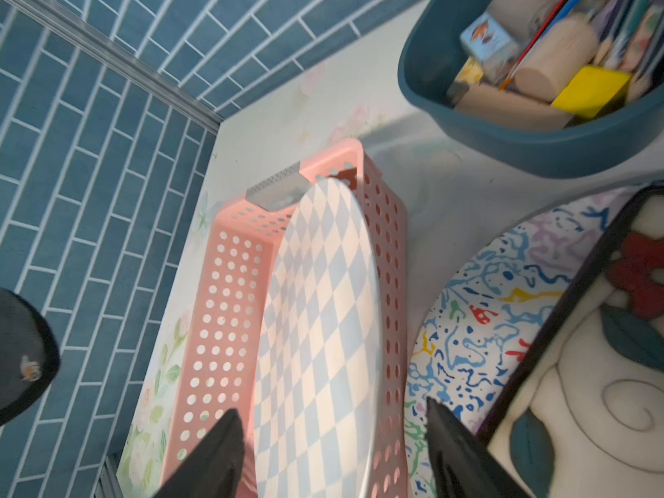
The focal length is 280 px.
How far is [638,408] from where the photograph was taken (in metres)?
0.13

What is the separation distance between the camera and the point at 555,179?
188 mm

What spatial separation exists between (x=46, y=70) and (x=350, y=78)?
532 millimetres

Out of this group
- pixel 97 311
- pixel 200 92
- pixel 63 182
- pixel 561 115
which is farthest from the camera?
pixel 200 92

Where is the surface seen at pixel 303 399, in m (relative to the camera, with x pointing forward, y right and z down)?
(0.202, -0.021, 0.103)

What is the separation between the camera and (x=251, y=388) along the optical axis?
325 mm

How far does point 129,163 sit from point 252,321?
0.46 meters

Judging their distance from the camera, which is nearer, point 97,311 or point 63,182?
point 63,182

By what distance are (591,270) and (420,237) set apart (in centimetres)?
11.1

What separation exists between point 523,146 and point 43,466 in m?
0.84

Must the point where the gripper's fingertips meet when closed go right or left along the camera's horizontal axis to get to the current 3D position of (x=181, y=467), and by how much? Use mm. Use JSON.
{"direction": "left", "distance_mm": 37}

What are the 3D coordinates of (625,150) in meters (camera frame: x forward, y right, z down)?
(0.150, 0.154, -0.048)

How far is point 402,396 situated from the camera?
199 mm

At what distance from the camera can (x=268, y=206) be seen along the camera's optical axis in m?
0.29

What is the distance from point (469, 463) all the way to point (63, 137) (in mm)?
713

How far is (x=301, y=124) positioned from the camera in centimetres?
42.6

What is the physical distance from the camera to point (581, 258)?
16.5cm

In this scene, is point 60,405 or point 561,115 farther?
point 60,405

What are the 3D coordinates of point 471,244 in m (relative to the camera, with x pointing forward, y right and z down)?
(0.212, 0.105, -0.003)

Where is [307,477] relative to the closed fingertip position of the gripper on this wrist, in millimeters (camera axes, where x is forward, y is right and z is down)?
(81, -15, 83)

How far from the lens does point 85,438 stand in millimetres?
535

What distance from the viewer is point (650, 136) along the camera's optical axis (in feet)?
0.48

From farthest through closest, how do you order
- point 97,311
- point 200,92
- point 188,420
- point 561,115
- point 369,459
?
point 200,92 → point 97,311 → point 188,420 → point 561,115 → point 369,459

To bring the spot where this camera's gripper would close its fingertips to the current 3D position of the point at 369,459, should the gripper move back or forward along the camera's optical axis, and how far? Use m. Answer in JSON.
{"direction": "forward", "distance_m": 0.034}

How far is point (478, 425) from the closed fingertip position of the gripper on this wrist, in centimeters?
12.4

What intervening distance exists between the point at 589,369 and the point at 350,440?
0.13 m

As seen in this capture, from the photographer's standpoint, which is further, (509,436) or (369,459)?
(509,436)
